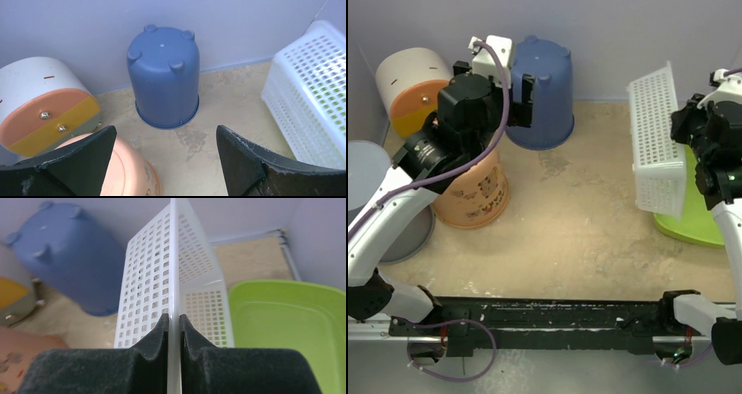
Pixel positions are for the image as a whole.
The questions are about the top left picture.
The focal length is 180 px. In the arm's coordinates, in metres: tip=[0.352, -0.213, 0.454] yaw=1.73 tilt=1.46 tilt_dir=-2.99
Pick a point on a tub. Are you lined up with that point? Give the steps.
Tub: at (163, 78)
Where the gripper would land if lowered vertically: (173, 195)
Offset right in the picture ≈ -0.021 m
Offset up in the picture ≈ 0.221 m
Picture right, in the arm's axes = (cos(yaw), sin(yaw)) = (cos(1.73), sin(1.73)) = (-0.159, 0.987)
Picture up, in the arm's axes = (-sin(yaw), cos(yaw)) = (-0.987, -0.159)
Move = offset right × picture right + offset up × picture up = -0.021 × (-0.159, 0.987) + 0.221 × (-0.987, -0.159) = (-0.215, -0.056) m
New position = tip + move = (0.352, -0.213) + (-0.215, -0.056) = (0.137, -0.269) m
Distance to move = √((-0.215)² + (-0.056)²) = 0.222 m
Lined up (within 0.02 m)? 0.222 ≥ 0.02, so no
